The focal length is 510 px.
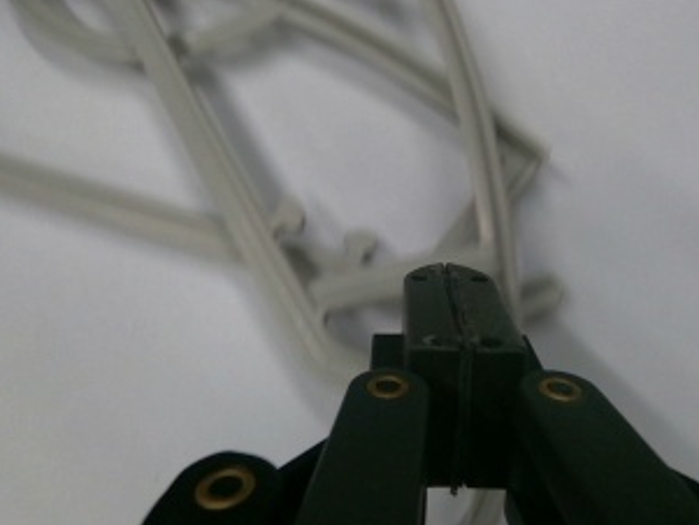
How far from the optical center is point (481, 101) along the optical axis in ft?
0.554

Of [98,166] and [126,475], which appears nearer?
[126,475]

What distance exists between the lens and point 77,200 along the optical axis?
0.593ft

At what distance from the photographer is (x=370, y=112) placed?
0.179 metres

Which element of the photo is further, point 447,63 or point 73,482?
point 447,63

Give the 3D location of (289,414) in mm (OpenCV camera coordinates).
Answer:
(-17, 44, 148)

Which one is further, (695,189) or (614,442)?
(695,189)

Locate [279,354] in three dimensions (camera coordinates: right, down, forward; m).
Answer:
(-0.021, 0.028, 0.154)

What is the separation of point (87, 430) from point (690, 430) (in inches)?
6.82

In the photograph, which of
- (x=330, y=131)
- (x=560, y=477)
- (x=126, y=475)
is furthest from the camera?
(x=330, y=131)

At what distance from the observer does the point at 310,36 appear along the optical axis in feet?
0.630

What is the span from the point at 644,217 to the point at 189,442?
0.155 metres

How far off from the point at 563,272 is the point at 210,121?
132mm

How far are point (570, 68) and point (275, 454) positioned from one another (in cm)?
16.2

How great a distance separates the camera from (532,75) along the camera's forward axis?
175 mm

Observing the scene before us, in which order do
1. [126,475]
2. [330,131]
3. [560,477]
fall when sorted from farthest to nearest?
[330,131]
[126,475]
[560,477]

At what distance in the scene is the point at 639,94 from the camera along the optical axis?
167 mm

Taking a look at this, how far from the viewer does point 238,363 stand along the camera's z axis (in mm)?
155

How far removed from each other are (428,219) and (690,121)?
0.316ft

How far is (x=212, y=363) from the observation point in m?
0.156

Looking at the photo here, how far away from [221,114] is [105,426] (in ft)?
0.360

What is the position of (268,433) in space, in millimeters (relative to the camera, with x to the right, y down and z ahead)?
(-23, 49, 147)

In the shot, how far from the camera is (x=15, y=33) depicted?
21.2 cm
